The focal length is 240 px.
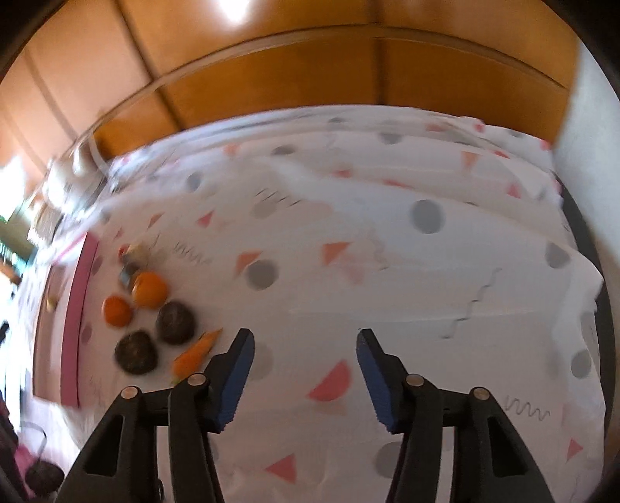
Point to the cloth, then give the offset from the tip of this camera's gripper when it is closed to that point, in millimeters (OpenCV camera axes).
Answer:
[349, 271], offset (37, -36, 75)

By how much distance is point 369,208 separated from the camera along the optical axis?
0.22m

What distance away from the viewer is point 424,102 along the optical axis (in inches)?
10.82

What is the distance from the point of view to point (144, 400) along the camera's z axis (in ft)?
0.21

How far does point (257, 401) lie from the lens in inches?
6.45

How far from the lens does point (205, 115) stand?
0.35 meters

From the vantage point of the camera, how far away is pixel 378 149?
0.799 feet

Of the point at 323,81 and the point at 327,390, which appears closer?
the point at 327,390

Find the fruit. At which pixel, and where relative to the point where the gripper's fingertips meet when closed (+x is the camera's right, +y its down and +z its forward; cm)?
(148,288), offset (-15.9, -1.8, 7.6)

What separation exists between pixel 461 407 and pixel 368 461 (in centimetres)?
11.2

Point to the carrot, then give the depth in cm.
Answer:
(196, 351), 18.2 cm

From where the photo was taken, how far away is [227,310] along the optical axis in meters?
0.21

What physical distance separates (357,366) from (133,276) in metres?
0.24

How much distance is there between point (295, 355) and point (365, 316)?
0.06 metres

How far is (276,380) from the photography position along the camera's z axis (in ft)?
0.56

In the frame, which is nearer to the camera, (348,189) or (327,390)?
(327,390)

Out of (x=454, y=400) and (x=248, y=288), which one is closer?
(x=454, y=400)

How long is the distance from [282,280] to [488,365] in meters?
0.20

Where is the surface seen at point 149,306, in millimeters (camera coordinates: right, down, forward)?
(-163, 38, 210)

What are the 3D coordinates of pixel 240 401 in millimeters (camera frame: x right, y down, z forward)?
(-52, 105, 165)
